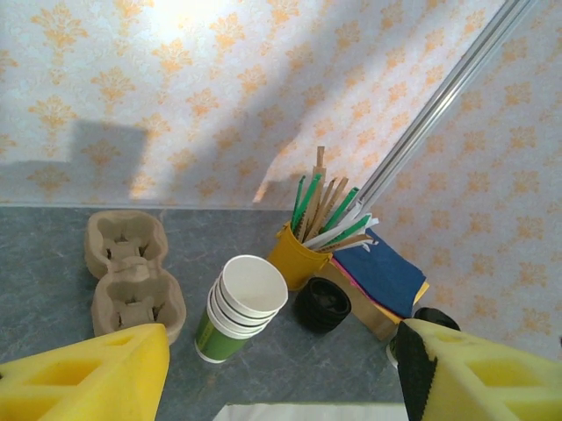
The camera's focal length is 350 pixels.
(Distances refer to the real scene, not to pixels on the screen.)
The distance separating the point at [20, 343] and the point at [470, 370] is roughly 0.511 m.
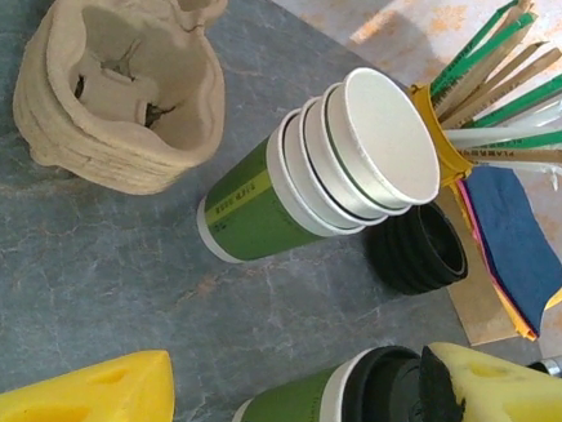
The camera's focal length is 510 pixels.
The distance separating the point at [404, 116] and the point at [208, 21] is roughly 0.147 m.
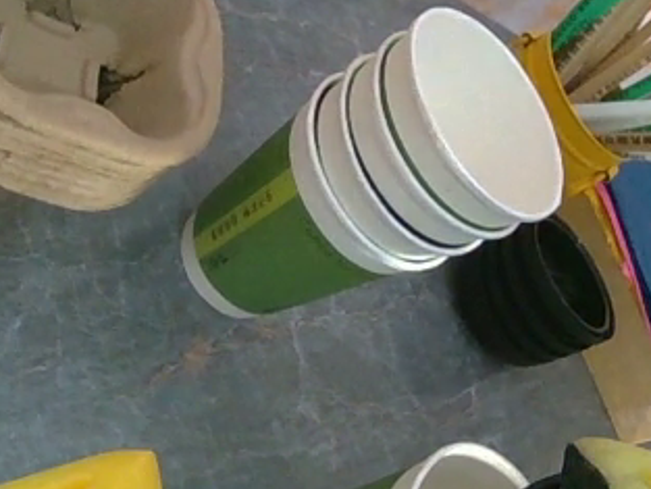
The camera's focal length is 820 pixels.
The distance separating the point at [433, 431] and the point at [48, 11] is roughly 0.294 m.
